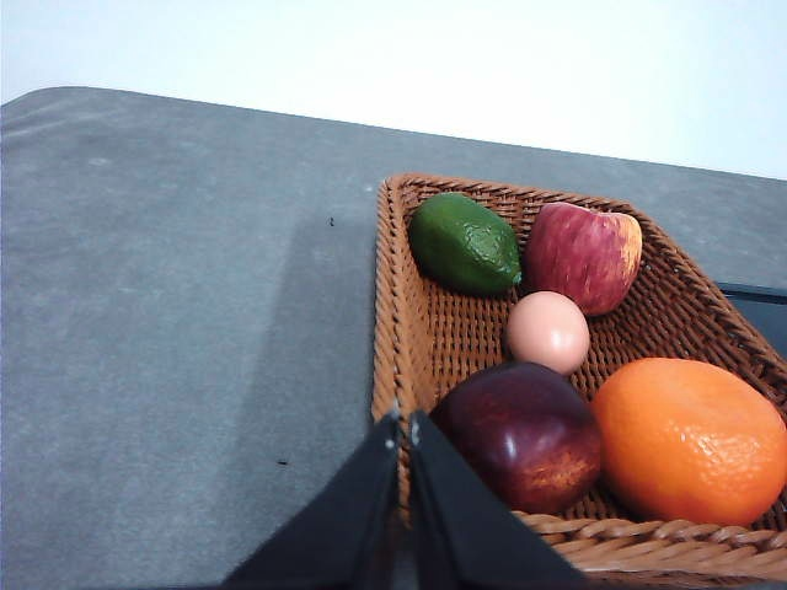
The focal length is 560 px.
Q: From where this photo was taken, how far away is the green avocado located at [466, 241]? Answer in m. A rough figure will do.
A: approximately 0.35 metres
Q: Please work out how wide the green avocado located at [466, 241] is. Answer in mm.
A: approximately 59 millimetres
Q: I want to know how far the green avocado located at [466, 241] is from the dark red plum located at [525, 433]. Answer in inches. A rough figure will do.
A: approximately 7 inches
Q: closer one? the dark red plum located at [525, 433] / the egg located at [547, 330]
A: the dark red plum
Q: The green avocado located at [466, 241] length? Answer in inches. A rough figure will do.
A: approximately 3 inches
